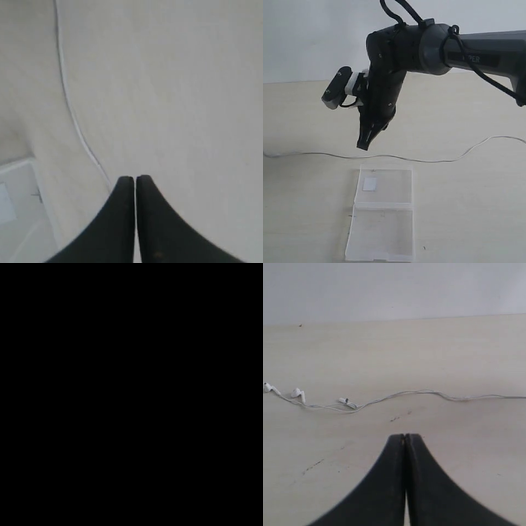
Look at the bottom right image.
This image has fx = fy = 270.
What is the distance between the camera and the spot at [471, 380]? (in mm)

The distance between the lens and the spot at [471, 380] is 455 millimetres.

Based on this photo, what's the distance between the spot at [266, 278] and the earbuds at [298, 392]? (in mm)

The vector from the spot at [266, 278] to the earbuds at [298, 392] has a length of 335 millimetres.

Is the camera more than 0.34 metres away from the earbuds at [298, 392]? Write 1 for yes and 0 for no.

1

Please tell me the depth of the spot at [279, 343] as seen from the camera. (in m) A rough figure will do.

Looking through the camera, the spot at [279, 343] is about 0.62 metres away.

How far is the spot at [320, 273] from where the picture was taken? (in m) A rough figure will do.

In camera coordinates, the spot at [320, 273] has a depth of 0.61 metres.

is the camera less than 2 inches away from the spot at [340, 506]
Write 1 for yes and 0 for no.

0

